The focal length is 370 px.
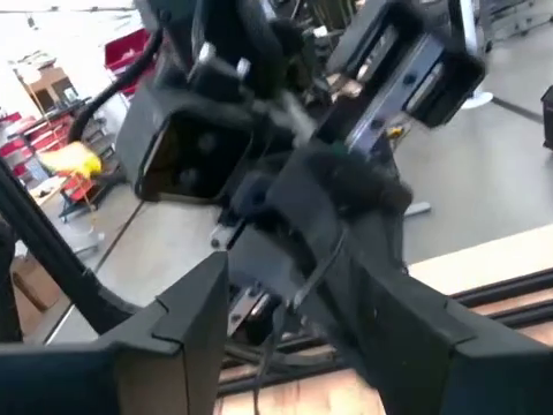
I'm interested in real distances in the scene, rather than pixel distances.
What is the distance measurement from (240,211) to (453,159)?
273.7 centimetres

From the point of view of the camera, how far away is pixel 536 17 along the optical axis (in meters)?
4.084

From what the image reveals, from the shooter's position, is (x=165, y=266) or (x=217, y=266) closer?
(x=217, y=266)

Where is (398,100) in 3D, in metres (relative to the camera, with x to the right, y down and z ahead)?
(0.050, -0.044, 0.154)

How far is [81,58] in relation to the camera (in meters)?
4.737

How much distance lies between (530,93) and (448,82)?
11.386 feet

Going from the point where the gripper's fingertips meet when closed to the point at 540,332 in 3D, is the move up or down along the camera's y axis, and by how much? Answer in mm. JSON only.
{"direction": "down", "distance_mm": 151}

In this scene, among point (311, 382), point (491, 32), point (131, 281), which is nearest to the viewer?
point (311, 382)

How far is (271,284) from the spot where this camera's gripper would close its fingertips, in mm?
53

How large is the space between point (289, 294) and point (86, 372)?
120 mm

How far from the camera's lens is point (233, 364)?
2.116ft

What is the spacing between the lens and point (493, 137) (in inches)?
103.09

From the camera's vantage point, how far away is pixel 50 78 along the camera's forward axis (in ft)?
15.143

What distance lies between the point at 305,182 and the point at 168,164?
0.191ft

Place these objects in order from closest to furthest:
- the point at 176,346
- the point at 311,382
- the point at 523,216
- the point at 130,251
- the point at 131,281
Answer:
the point at 176,346 < the point at 311,382 < the point at 523,216 < the point at 131,281 < the point at 130,251

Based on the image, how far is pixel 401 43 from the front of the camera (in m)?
0.147

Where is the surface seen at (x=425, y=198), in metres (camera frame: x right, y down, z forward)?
(0.917, -0.053, 2.332)

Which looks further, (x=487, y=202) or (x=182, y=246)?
(x=182, y=246)

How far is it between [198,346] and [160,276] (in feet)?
9.275

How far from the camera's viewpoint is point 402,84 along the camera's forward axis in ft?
0.497

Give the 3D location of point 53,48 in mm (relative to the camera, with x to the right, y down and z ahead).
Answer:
(-2832, -2010, 4576)

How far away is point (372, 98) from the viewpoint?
0.157 metres

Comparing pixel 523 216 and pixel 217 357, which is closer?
pixel 217 357

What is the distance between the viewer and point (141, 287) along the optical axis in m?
2.680

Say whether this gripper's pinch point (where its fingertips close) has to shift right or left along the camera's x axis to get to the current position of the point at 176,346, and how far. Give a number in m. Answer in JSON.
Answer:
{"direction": "left", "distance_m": 0.021}

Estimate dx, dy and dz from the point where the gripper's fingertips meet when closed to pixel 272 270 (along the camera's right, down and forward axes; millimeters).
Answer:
(-8, 9, 48)

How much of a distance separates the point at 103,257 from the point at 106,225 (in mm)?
775
